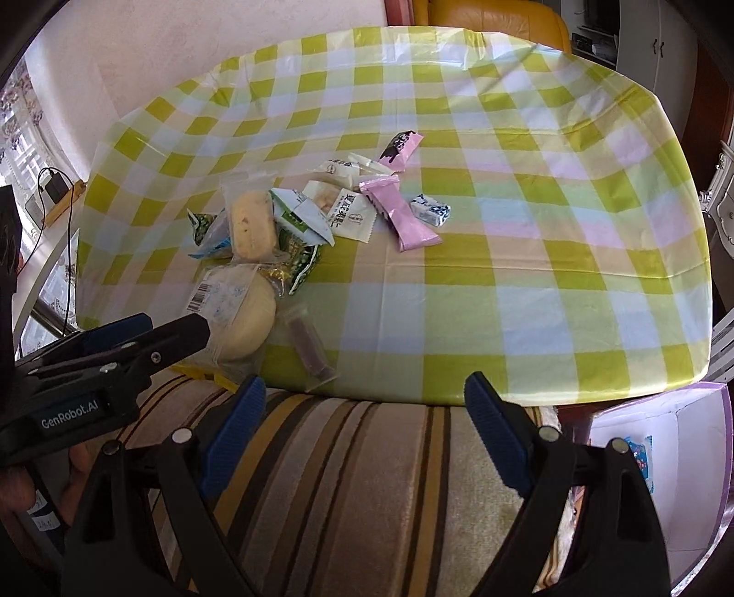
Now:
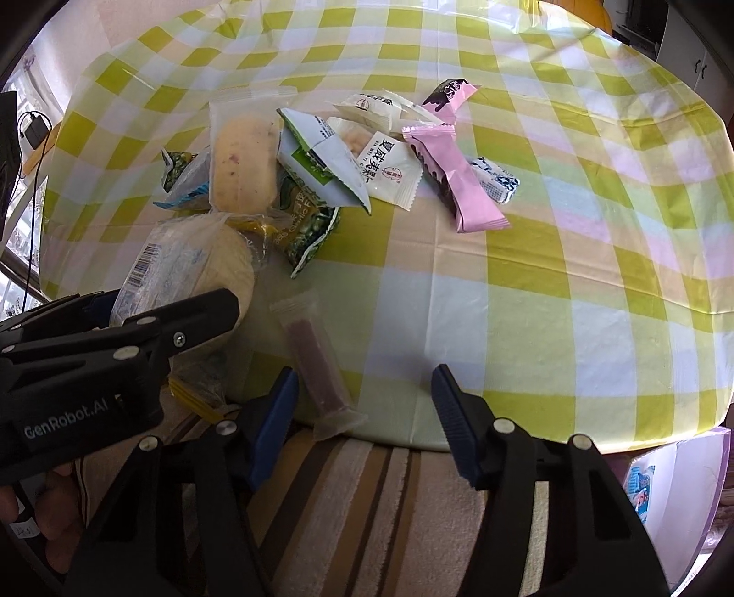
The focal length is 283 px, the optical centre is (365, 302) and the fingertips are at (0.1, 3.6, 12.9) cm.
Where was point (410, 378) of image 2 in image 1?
[370, 350]
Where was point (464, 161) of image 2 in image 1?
[402, 201]
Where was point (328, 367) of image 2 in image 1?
[315, 346]
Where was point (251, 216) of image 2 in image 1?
[263, 258]
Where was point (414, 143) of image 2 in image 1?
[368, 194]
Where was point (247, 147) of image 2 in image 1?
[252, 211]
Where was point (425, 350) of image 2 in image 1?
[379, 331]
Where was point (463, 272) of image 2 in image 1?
[405, 279]
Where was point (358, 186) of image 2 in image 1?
[324, 231]
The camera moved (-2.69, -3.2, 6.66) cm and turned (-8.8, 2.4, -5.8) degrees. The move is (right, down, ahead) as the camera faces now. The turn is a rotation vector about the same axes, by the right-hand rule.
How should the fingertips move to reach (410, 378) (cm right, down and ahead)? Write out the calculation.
In image 1: (370, 350)
Lens distortion: small
Corrected for the turn = (370, 350) rotated by (8.8, -2.4, 5.8) degrees = (356, 306)
Disparity in y = 306 − 378 = -72 px
Pixels from centre = 306 − 302 = 4 px
Depth = (focal length × move down − pixels from centre × move ahead) / disparity = (283 × (-3.2) − 4 × 6.66) / (-72) = (-905.6 − 26.64) / (-72) = -932.24 / (-72) = 12.9 cm
Right of the camera = (x − centre x) × depth / focal length = (410 − 365) × 12.9 / 283 = 2.1 cm
Down from the camera = (y − centre y) × depth / focal length = (378 − 302) × 12.9 / 283 = 3.5 cm
From the fingertips = (right, down, depth) − fingertips = (2.1, 3.5, 12.9) − (0.1, 3.6, 12.9) = (2.0, -0.1, 0.0) cm
Between the fingers? yes
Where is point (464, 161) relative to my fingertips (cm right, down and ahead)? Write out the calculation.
In image 1: (402, 201)
Lens distortion: too large to triangulate
Estimated depth ≈ 14.8 cm
Right of the camera ≈ 5.9 cm
Down from the camera ≈ -8.5 cm
From the fingertips = (right, down, depth) − fingertips = (5.9, -8.5, 14.8) − (0.1, 3.6, 12.9) = (5.8, -12.1, 1.9) cm
Between the fingers? no
